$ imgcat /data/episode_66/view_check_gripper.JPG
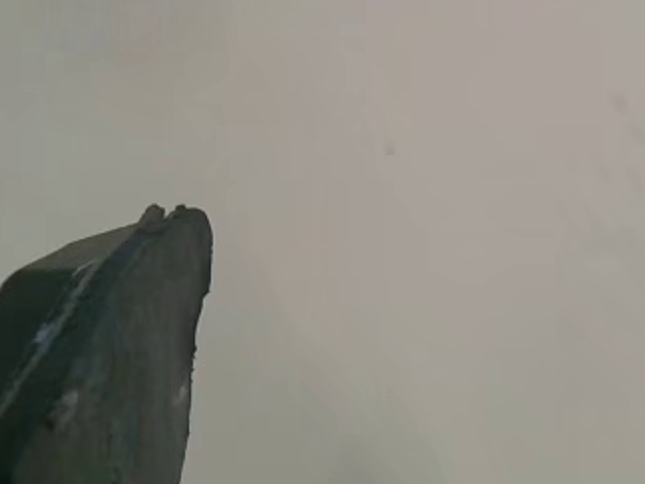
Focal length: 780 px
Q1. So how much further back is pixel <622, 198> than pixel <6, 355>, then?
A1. 0.157 m

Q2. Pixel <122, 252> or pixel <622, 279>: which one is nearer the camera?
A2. pixel <122, 252>

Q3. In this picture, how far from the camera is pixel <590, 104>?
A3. 0.249 m

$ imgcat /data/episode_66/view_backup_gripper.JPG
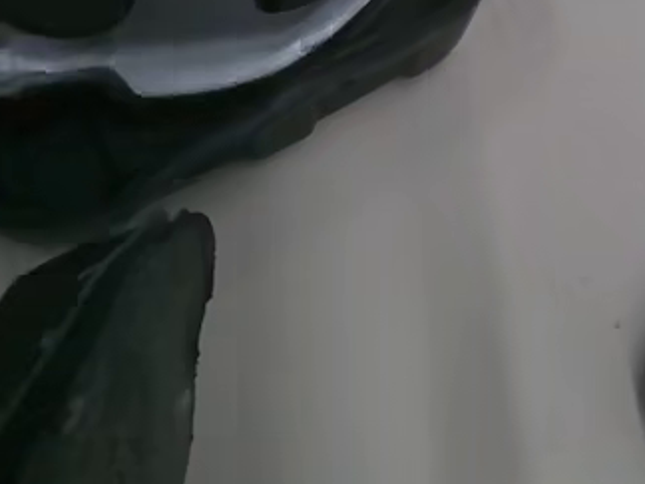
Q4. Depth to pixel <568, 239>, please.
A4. 0.187 m

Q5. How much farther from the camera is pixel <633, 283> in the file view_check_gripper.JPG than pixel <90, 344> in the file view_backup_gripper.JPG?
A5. 0.130 m

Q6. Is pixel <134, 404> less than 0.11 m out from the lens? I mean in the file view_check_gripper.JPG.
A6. yes

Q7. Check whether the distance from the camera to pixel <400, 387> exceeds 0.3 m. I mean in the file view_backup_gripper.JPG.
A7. no

